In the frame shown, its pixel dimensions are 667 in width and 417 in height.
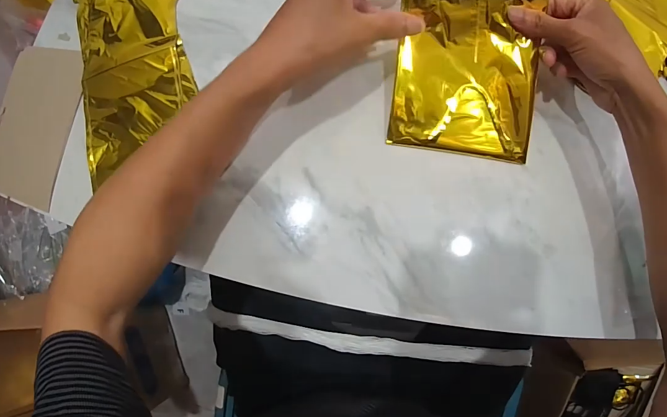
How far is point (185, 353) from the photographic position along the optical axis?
92.5cm

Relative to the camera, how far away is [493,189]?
32.4cm

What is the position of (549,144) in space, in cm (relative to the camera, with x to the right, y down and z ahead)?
(21.1, -5.9, 32.6)

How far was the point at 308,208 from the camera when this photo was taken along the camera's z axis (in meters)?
0.331

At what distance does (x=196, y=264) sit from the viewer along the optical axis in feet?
1.084

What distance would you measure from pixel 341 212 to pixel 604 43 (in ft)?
0.855

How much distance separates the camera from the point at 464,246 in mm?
320

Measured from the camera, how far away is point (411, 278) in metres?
0.319

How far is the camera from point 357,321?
48.3 cm

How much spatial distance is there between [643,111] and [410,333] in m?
0.382

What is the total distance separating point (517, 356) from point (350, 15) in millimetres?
507

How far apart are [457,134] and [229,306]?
1.178 ft

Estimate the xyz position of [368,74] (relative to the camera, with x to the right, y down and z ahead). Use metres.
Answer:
(0.033, -0.124, 0.339)

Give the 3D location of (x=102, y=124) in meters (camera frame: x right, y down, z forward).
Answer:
(-0.246, -0.084, 0.346)

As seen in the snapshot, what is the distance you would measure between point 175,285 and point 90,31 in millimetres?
732

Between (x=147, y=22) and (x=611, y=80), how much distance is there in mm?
462

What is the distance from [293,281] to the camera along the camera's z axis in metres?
0.327

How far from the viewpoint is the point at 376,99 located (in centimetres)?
33.7
